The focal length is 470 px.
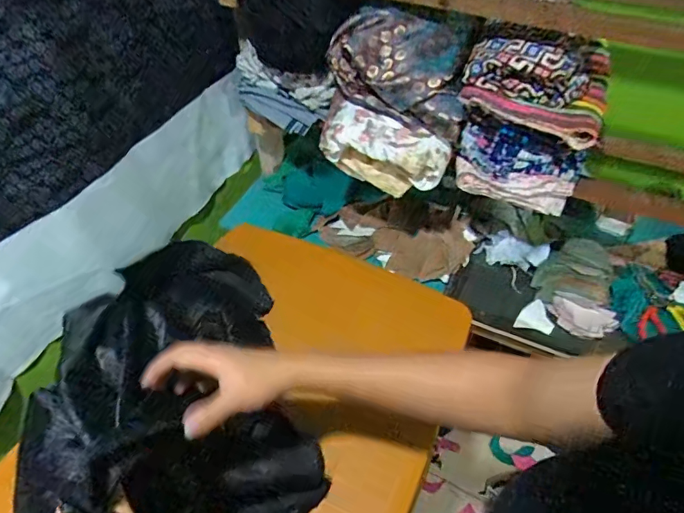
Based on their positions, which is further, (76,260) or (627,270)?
(627,270)

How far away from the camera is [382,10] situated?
0.684 m

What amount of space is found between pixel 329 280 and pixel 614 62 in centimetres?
57.0

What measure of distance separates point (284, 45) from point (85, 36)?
0.301 meters

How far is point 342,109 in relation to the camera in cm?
77.0

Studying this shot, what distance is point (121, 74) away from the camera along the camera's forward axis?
0.753 m

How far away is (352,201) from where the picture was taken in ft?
3.510

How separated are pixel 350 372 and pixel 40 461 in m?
0.373

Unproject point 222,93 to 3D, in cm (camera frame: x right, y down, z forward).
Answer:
(-26.2, -35.7, 102.1)

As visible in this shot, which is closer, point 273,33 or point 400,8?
point 400,8

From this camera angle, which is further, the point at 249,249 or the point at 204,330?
the point at 249,249

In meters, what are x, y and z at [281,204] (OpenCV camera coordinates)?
(-0.143, -0.121, 1.091)

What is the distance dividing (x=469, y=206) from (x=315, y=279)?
0.463m

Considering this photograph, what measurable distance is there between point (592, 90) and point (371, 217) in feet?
1.559

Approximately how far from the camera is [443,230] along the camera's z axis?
0.972 meters

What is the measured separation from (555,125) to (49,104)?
0.705 m

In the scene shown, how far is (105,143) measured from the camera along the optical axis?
759mm

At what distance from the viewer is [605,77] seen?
2.408 feet

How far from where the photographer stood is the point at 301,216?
1034mm

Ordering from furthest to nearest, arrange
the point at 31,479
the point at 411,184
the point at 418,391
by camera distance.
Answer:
the point at 411,184
the point at 31,479
the point at 418,391

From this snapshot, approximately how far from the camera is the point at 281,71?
0.819 metres

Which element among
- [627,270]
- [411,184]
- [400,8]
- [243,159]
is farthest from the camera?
[243,159]

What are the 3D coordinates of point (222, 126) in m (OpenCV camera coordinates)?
(-0.273, -0.297, 1.063)
